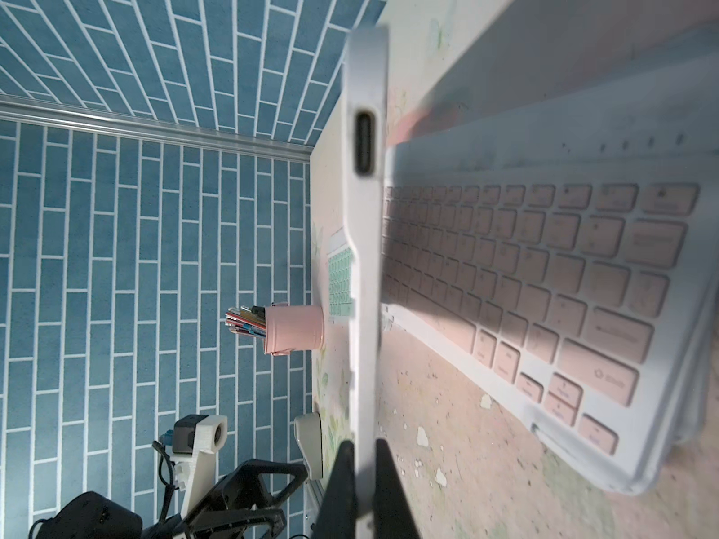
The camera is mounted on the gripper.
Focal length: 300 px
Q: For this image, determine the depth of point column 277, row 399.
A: Approximately 73.6 cm.
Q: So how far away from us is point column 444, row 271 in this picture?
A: Its depth is about 22.7 cm.
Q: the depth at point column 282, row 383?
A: Point column 282, row 383 sits about 74.5 cm away.
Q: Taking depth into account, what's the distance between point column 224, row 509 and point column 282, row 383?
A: Close to 45.3 cm.
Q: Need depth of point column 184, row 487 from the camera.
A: About 29.5 cm.
